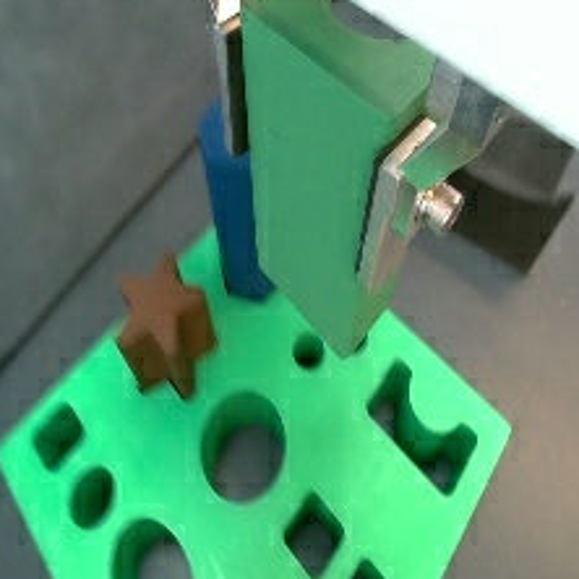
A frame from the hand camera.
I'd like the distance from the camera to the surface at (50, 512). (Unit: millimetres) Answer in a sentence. The z-distance from the camera to the surface at (50, 512) is 235mm.
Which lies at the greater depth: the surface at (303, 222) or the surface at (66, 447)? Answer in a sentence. Seen from the camera, of the surface at (303, 222) and the surface at (66, 447) the further one is the surface at (66, 447).
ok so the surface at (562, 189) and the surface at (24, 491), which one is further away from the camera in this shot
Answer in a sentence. Of the two, the surface at (562, 189) and the surface at (24, 491), the farther is the surface at (562, 189).
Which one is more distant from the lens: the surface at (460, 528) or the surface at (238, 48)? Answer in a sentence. Depth comparison of the surface at (460, 528) and the surface at (238, 48): the farther is the surface at (460, 528).
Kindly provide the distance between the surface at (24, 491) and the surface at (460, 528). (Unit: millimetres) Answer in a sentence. The estimated distance from the surface at (460, 528) to the surface at (24, 491) is 254mm.
